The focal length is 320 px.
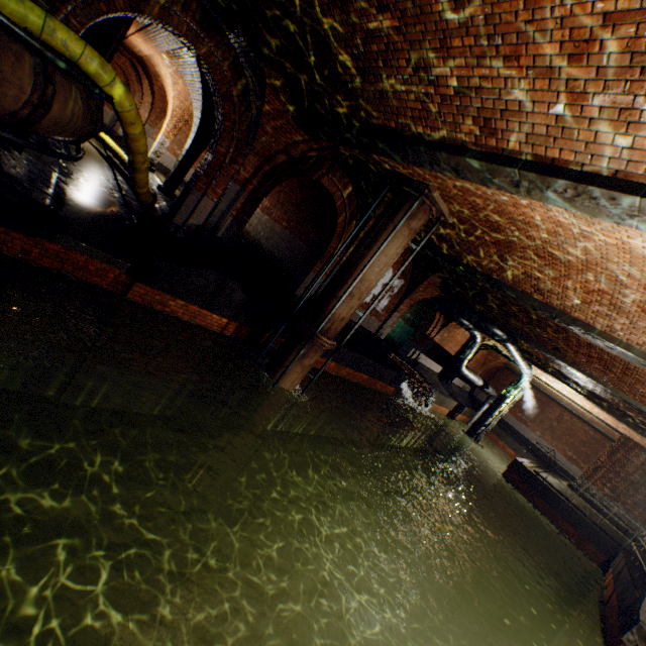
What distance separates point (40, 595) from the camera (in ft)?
18.1

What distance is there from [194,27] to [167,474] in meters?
10.6

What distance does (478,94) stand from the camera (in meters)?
3.70

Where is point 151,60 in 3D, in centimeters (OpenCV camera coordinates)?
(-805, -1238, 1520)

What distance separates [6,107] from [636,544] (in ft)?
83.2

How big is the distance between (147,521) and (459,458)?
64.8 ft

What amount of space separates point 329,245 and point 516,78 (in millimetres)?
9017

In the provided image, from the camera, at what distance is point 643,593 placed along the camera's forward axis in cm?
860

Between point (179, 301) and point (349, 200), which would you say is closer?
point (179, 301)

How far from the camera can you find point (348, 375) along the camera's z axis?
43.7 ft

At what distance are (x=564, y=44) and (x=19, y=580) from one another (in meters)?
10.2

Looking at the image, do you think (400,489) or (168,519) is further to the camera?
(400,489)

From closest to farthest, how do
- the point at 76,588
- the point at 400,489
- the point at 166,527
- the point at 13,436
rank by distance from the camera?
1. the point at 76,588
2. the point at 13,436
3. the point at 166,527
4. the point at 400,489

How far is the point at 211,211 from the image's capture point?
30.1 feet

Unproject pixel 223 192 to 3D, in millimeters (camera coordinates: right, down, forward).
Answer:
(-2797, -3677, 9086)

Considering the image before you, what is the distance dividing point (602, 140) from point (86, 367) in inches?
378

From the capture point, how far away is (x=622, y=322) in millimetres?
6223

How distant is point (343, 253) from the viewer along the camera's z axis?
12438 mm

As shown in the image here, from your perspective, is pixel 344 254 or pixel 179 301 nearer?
pixel 179 301

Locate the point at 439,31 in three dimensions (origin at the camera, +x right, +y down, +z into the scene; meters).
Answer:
(1.26, -3.14, 3.49)

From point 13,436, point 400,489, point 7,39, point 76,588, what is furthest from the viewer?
point 400,489

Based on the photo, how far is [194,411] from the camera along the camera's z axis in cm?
1014

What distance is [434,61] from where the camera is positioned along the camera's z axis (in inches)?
150
